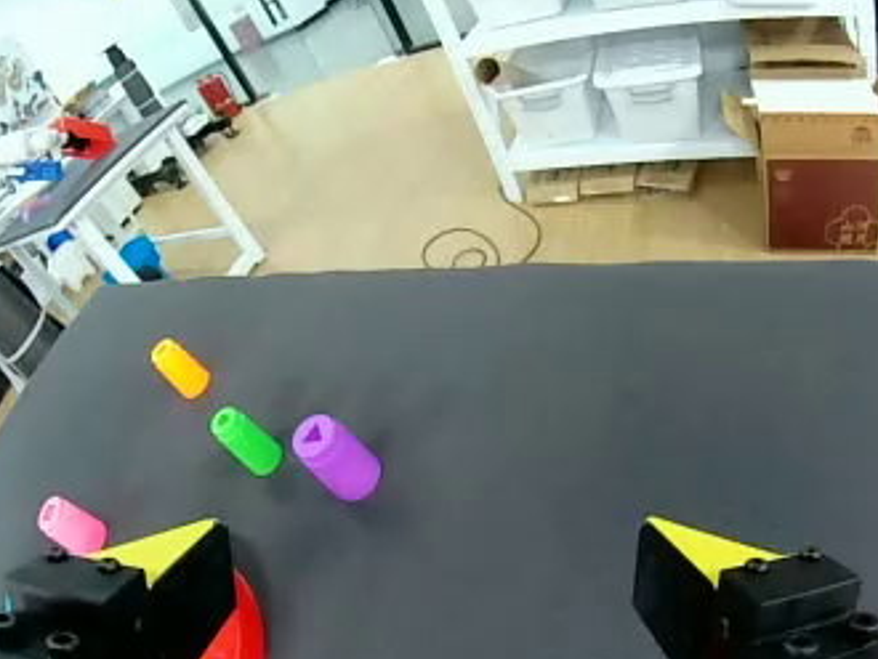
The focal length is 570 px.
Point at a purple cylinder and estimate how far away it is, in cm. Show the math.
Pixel: (336, 458)
Edge pixels: (301, 423), (371, 493)
Apparent size = √((371 − 301)² + (493 − 423)²) = 99 px
Physical size ≈ 6.3 cm
Distance = focal length × physical size / apparent size = 570 × 6.3 / 99 = 36.3 cm
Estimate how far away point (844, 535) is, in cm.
22.0
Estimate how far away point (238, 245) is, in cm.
233.4
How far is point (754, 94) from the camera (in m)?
1.12
